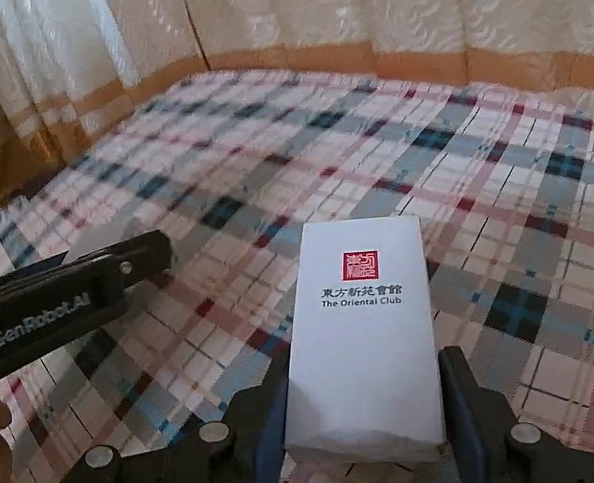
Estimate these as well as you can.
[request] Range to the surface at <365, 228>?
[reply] 5.1 inches.
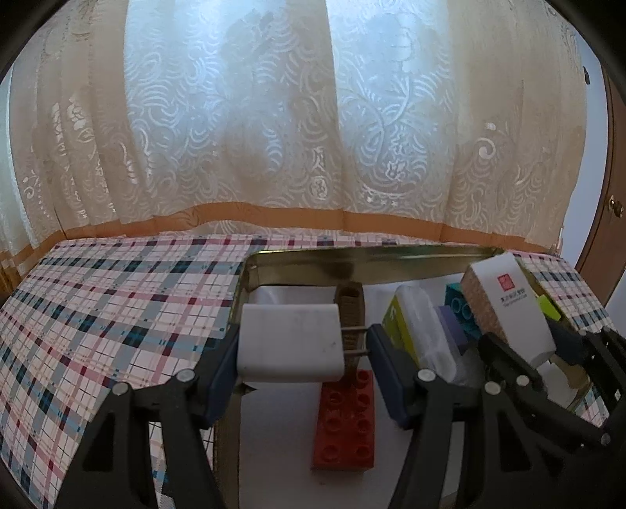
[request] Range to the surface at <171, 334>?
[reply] 7.2 inches.
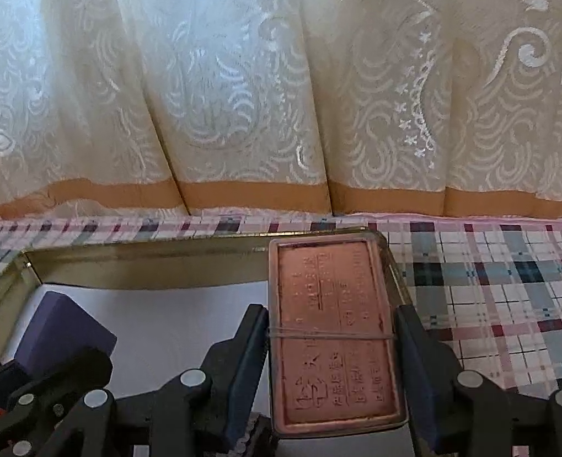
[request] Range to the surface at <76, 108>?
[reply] 11.2 inches.
